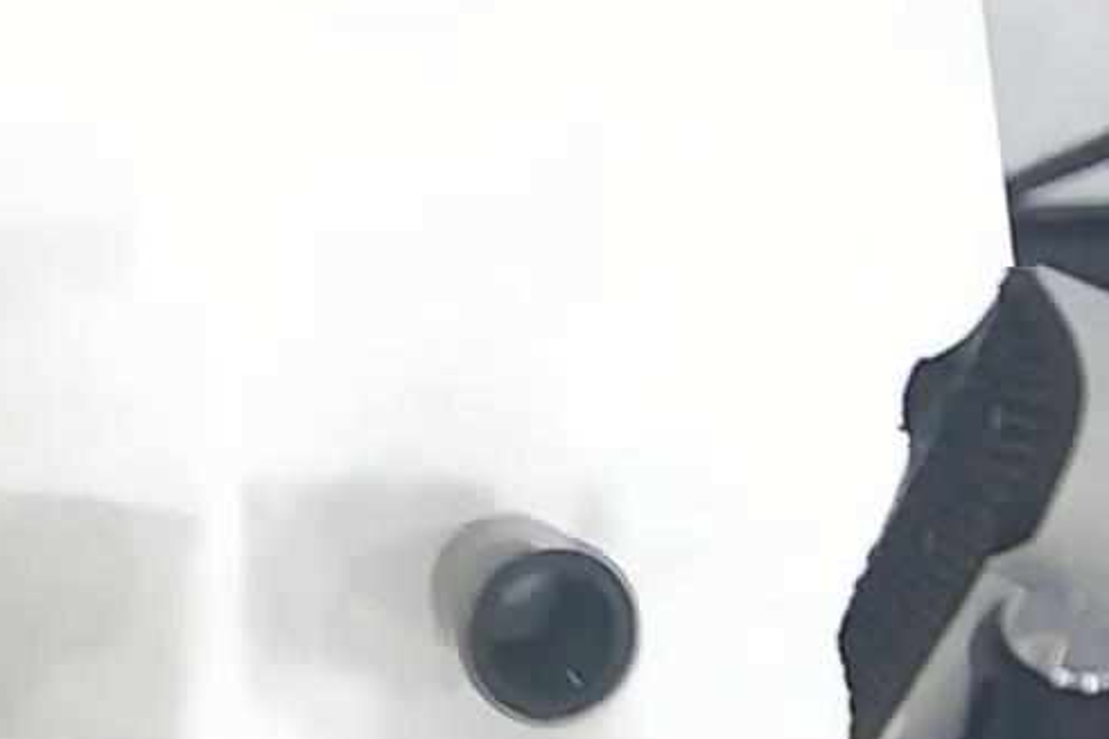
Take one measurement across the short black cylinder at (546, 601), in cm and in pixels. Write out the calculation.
True size ~ 5.1 cm
Edges: (468, 680), (596, 552)
Size in pixels = sqrt((596 - 468)**2 + (680 - 552)**2) = 181 px
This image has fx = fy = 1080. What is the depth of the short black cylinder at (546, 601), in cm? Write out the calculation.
Depth = focal length * true size / size in pixels = 1080 * 5.1 / 181 = 30.4 cm
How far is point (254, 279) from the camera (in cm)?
36.6
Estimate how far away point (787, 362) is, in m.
0.383
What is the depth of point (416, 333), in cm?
37.0
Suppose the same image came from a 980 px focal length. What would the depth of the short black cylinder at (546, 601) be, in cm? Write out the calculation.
Depth = focal length * true size / size in pixels = 980 * 5.1 / 181 = 27.6 cm
